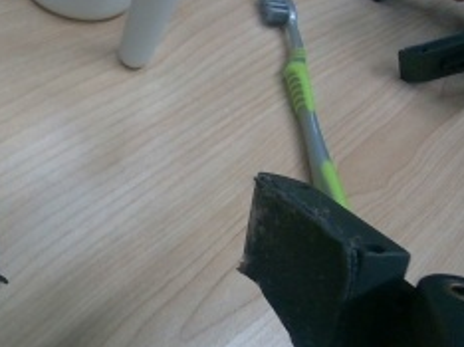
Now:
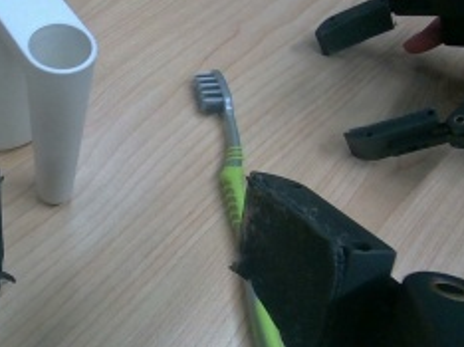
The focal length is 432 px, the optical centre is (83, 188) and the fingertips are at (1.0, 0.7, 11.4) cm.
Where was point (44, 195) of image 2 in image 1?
[126, 58]
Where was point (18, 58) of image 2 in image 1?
out of view
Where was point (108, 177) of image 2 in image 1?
[180, 58]
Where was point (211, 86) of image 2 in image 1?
[277, 0]
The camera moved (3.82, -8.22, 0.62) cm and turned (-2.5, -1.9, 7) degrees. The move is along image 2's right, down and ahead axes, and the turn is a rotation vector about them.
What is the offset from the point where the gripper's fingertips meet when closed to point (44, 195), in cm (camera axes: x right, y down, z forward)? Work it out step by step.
Match in image 1: (126, 58)
Lens distortion: small
Corrected for the turn = (126, 58) rotated by (2.5, 1.9, -7) degrees = (124, 31)
Shift in y = 31 - 195 = -164 px
Pixels from centre = 31 - 188 = -157 px
Depth = (focal length * move down - pixels from centre * move ahead) / shift = (432 * (-8.22) - (-157) * 0.62) / (-164) = (-3551.04 - (-97.34)) / (-164) = -3453.7 / (-164) = 21.1 cm
Right of the camera = (x - centre x) * depth / focal length = (44 - 83) * 21.1 / 432 = -1.9 cm
Down from the camera = (y - centre y) * depth / focal length = (195 - 188) * 21.1 / 432 = 0.3 cm
From the fingertips = (right, down, depth) - fingertips = (-1.9, 0.3, 21.1) - (1.0, 0.7, 11.4) = (-2.9, -0.4, 9.7) cm
Would the fingertips close on that exact spot? no
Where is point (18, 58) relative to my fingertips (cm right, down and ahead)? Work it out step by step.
Match in image 1: out of view, so can't triangulate
Depth ≈ 13.4 cm
Right of the camera = (x - centre x) * depth / focal length = (18 - 83) * 13.4 / 432 = -2.0 cm
Down from the camera = (y - centre y) * depth / focal length = (58 - 188) * 13.4 / 432 = -4.0 cm
From the fingertips = (right, down, depth) - fingertips = (-2.0, -4.0, 13.4) - (1.0, 0.7, 11.4) = (-3.0, -4.7, 2.0) cm
Would the fingertips close on that exact spot? no
